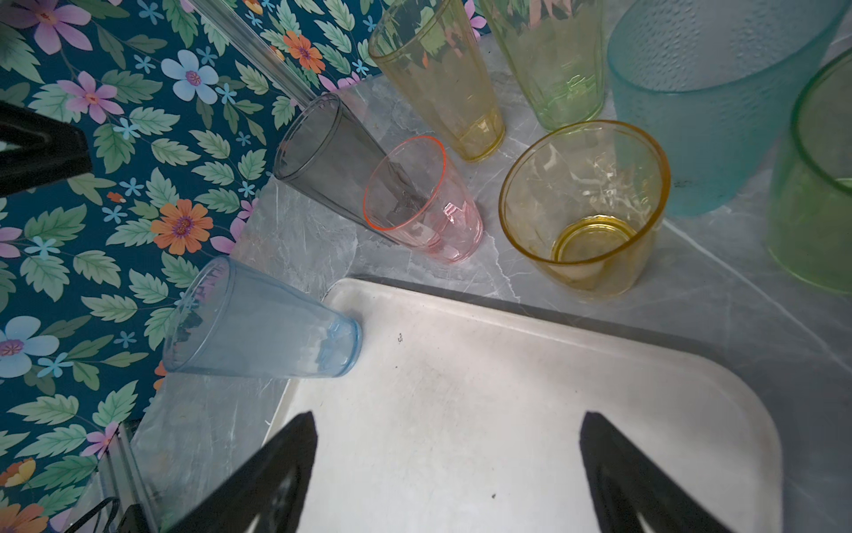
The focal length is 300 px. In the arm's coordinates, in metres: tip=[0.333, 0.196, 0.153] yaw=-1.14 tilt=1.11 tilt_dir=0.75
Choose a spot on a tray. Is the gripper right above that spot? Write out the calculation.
Tray: at (447, 423)
Going straight down, the gripper lands at: (552, 439)
Gap right in the picture: about -0.078 m
Gap up in the picture: about 0.012 m
Picture right, in the arm's axes = (cos(yaw), sin(yaw)) = (cos(-1.14), sin(-1.14)) = (0.418, -0.909)
Picture up, in the arm's axes = (-sin(yaw), cos(yaw)) = (0.909, 0.418)
Move = gap right * picture right + gap up * picture up = -0.078 * (0.418, -0.909) + 0.012 * (0.909, 0.418) = (-0.022, 0.076) m
New position = tip + move = (0.333, 0.196) + (-0.022, 0.076) = (0.311, 0.272) m
Distance to move = sqrt((-0.022)^2 + 0.076^2) = 0.079 m
Lined up (within 0.02 m)? 0.079 >= 0.02, so no
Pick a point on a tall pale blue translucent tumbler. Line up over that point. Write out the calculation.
Tall pale blue translucent tumbler: at (246, 328)
Going straight down, the gripper lands at: (552, 439)
Gap right in the picture: about -0.176 m
Gap up in the picture: about 0.067 m
Picture right, in the arm's axes = (cos(yaw), sin(yaw)) = (cos(-1.14), sin(-1.14)) = (0.418, -0.909)
Picture up, in the arm's axes = (-sin(yaw), cos(yaw)) = (0.909, 0.418)
Move = gap right * picture right + gap up * picture up = -0.176 * (0.418, -0.909) + 0.067 * (0.909, 0.418) = (-0.013, 0.188) m
New position = tip + move = (0.333, 0.196) + (-0.013, 0.188) = (0.320, 0.384) m
Distance to move = sqrt((-0.013)^2 + 0.188^2) = 0.188 m
Lined up already (within 0.02 m)? 0.188 >= 0.02, so no
